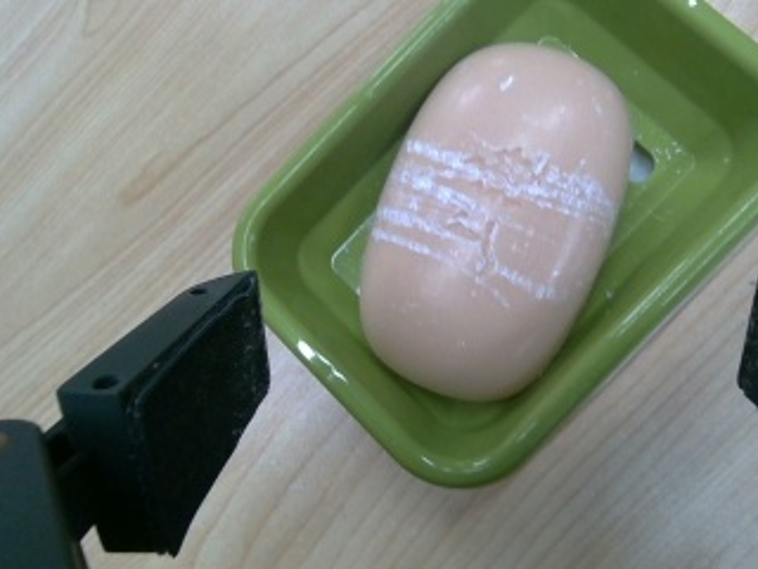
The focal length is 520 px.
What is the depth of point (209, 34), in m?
0.174
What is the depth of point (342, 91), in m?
0.167
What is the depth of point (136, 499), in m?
0.063
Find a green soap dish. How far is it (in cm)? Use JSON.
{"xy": [730, 72], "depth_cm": 12.6}
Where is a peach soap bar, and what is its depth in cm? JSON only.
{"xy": [498, 214], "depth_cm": 12.1}
